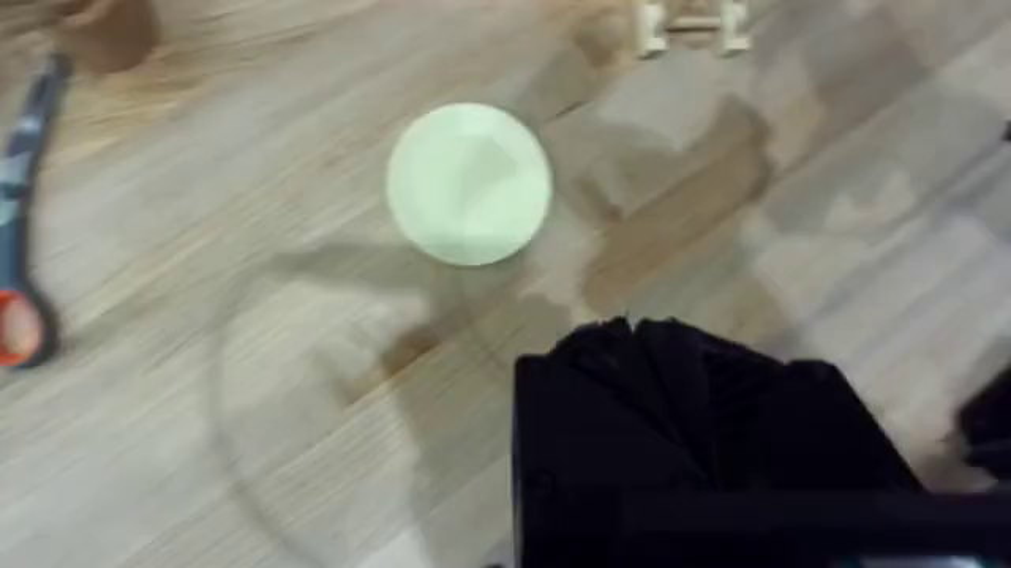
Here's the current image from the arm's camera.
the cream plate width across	11.9 cm
